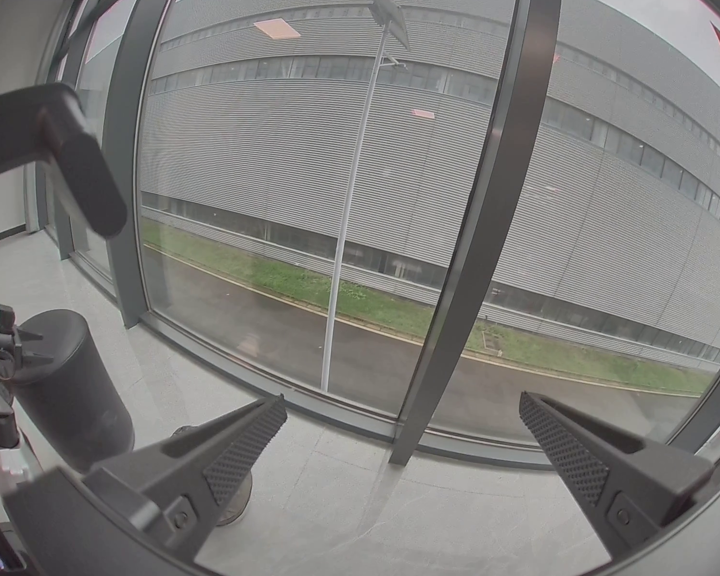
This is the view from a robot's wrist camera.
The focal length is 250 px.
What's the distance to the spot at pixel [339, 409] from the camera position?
It's roughly 90.4 cm from the lens.
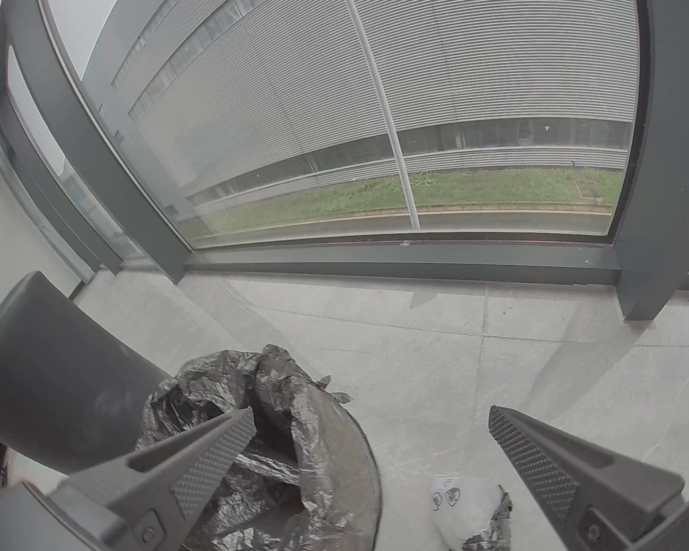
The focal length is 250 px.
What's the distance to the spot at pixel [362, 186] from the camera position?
It's roughly 48.1 cm from the lens.
